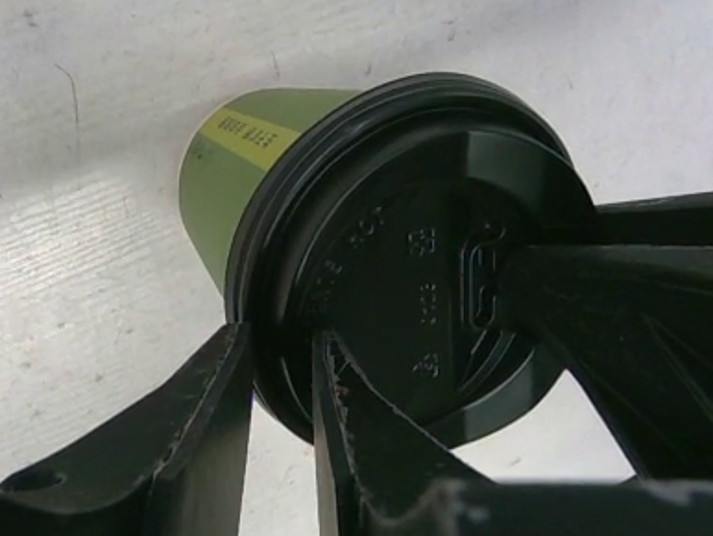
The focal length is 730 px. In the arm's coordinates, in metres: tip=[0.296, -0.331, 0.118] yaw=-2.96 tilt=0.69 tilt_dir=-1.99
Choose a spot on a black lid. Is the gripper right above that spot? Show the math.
Black lid: pixel (374, 237)
Spot straight below the gripper: (278, 343)
Offset right in the picture: about 0.018 m
Offset up in the picture: about 0.022 m
Picture right, in the arm's axes = (cos(yaw), sin(yaw)) = (cos(-2.96), sin(-2.96)) = (-0.984, -0.181)
Picture up, in the arm's axes = (-sin(yaw), cos(yaw)) = (0.181, -0.984)
Move = offset right * picture right + offset up * picture up = 0.018 * (-0.984, -0.181) + 0.022 * (0.181, -0.984) = (-0.014, -0.025) m
Target = tip + move = (0.296, -0.331) + (-0.014, -0.025) = (0.282, -0.356) m
Length of the move = sqrt((-0.014)^2 + (-0.025)^2) = 0.029 m
Lined up (within 0.02 m)? 0.029 >= 0.02, so no
